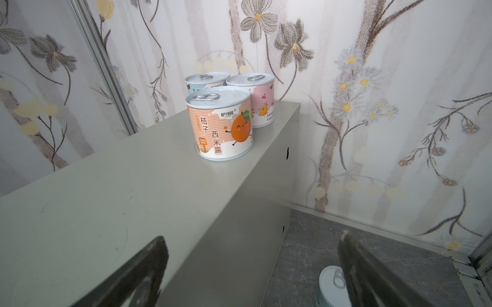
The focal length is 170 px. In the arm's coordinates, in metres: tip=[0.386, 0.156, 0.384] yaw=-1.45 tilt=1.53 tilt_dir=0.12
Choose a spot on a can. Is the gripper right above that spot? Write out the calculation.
Can: at (219, 107)
Where the gripper would land: (253, 272)
Offset right in the image ≈ -0.028 m
Offset up in the image ≈ 0.112 m
Image right, in the arm's axes = (cos(yaw), sin(yaw)) = (cos(-1.45), sin(-1.45)) = (0.121, -0.993)
Image up, in the arm's axes = (-sin(yaw), cos(yaw)) = (0.993, 0.121)
Move = offset right · image right + offset up · image up = -0.028 · (0.121, -0.993) + 0.112 · (0.993, 0.121) = (0.108, 0.041) m
Target = tip + move = (0.386, 0.156) + (0.108, 0.041) = (0.494, 0.197) m
Distance to move = √(0.108² + 0.041²) = 0.116 m
Lined up (within 0.02 m)? 0.116 ≥ 0.02, so no
